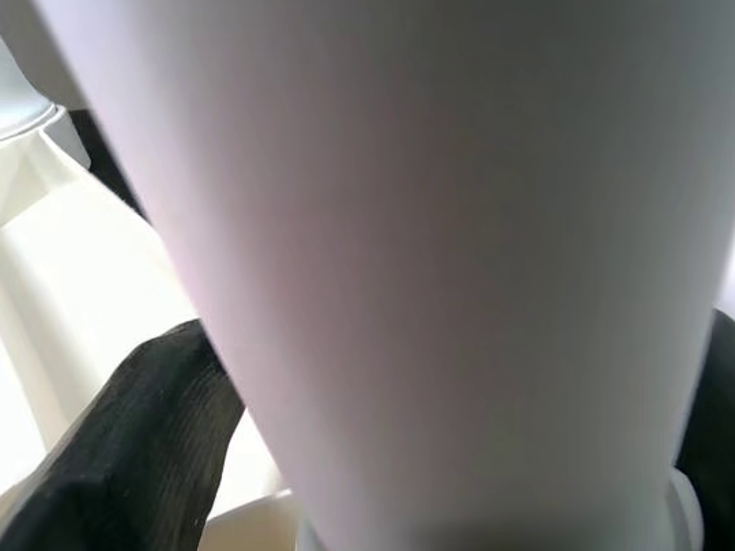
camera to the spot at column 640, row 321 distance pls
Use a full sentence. The depth at the spot at column 640, row 321 is 2.2 in.
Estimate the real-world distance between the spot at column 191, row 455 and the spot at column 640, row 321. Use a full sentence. The 3D distance between the spot at column 191, row 455 and the spot at column 640, row 321 comes to 2.1 in.
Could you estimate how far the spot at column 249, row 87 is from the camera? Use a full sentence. The spot at column 249, row 87 sits 1.7 in from the camera.
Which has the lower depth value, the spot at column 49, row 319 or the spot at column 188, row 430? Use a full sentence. Between the spot at column 49, row 319 and the spot at column 188, row 430, the one that comes first in depth is the spot at column 188, row 430.
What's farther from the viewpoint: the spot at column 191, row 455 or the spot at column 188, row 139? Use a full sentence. From the camera's viewpoint, the farther of the spot at column 191, row 455 and the spot at column 188, row 139 is the spot at column 191, row 455.
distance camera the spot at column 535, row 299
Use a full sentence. The spot at column 535, row 299 is at a depth of 2.0 in.
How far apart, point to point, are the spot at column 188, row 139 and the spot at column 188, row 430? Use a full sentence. From the spot at column 188, row 139 to the spot at column 188, row 430 it is 1.4 in.
